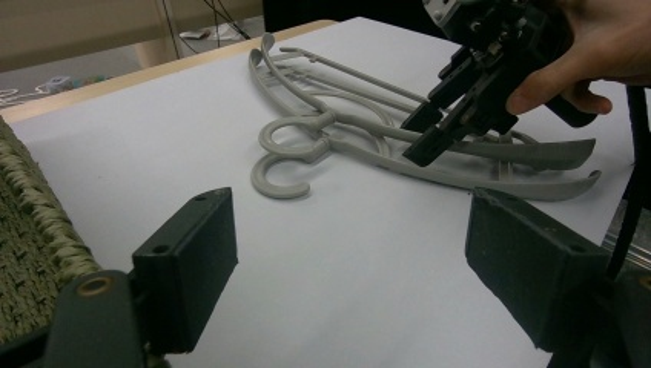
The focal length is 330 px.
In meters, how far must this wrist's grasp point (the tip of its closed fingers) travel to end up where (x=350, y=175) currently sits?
0.188

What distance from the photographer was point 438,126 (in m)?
0.271

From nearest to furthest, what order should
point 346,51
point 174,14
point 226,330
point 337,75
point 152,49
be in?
point 226,330
point 337,75
point 346,51
point 174,14
point 152,49

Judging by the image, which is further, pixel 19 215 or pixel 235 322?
pixel 19 215

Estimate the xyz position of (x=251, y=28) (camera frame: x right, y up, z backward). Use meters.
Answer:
(-0.402, 0.843, -1.792)

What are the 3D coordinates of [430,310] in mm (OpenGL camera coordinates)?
(65, -78, -206)

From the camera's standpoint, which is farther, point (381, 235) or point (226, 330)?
point (381, 235)

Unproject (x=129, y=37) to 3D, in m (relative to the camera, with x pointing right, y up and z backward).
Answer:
(-0.806, 0.605, -1.361)

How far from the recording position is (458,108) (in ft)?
0.841

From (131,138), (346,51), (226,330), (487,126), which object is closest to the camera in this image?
(226,330)

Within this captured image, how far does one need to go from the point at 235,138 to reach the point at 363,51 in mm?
293

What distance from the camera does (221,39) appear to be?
183.4 centimetres

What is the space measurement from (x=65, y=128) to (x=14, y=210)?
130 millimetres

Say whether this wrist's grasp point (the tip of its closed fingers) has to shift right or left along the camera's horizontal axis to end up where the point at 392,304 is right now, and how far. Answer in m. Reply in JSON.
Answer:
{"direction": "right", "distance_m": 0.032}

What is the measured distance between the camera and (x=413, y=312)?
205 millimetres

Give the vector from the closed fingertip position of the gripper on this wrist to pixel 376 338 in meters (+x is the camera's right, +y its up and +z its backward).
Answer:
(0.020, -0.082, -0.079)

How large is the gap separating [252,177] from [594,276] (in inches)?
10.06

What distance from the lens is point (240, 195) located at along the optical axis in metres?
0.278

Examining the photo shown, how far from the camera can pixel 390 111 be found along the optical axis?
0.390 metres

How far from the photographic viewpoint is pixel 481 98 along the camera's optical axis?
237 millimetres

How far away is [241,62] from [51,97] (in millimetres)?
248

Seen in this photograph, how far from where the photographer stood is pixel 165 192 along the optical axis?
277mm

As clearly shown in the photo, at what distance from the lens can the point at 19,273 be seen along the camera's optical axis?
0.211 meters

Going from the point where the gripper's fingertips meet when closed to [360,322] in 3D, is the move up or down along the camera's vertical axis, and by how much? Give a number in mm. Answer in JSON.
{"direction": "down", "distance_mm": 75}

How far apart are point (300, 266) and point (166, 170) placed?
0.160m

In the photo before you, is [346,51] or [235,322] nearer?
[235,322]

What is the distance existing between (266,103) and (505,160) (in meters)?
0.263
